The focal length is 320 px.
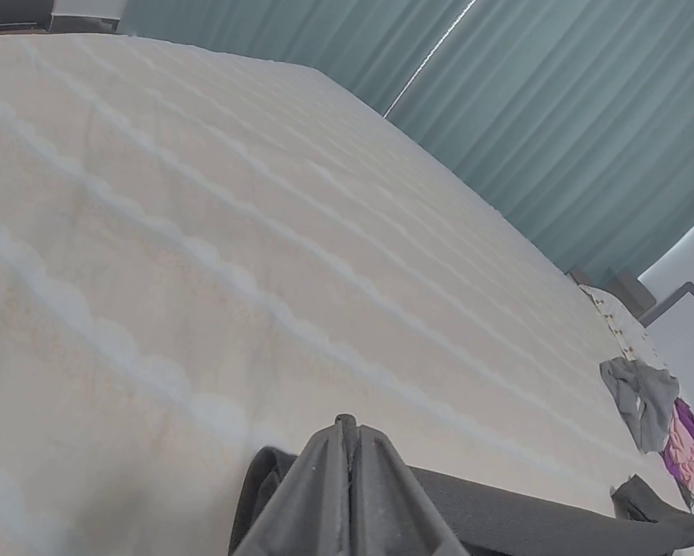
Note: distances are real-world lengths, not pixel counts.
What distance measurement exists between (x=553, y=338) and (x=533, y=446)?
1.077 ft

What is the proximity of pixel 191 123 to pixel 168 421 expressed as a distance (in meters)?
0.289

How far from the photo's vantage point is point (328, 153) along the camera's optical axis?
46.1 centimetres

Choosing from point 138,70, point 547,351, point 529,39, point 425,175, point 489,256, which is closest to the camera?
point 138,70

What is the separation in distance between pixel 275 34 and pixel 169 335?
176.7 cm

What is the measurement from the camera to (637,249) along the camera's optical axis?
1.485 m

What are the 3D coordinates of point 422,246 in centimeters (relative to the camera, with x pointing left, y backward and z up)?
(-10.0, -41.9, 4.1)

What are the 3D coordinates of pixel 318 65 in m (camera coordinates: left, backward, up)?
(0.143, -1.404, 1.036)

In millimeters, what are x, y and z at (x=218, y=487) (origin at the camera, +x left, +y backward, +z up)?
(53, -114, -86)

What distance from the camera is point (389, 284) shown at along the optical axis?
30.3cm

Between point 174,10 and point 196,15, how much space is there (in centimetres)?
18.1

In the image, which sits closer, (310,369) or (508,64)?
(310,369)

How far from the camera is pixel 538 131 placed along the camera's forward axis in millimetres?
1309

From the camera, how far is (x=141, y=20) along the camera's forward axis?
1464 millimetres

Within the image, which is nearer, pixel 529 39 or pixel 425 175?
pixel 425 175

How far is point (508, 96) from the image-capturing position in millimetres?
1266

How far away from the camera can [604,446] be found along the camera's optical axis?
0.352m

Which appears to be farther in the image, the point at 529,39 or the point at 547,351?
the point at 529,39

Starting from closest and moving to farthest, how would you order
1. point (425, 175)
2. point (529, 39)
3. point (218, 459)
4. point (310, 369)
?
point (218, 459)
point (310, 369)
point (425, 175)
point (529, 39)

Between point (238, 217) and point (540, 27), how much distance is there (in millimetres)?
1637

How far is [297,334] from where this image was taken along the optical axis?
0.196 m

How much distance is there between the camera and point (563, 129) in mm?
1270

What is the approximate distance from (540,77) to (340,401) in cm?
165.4
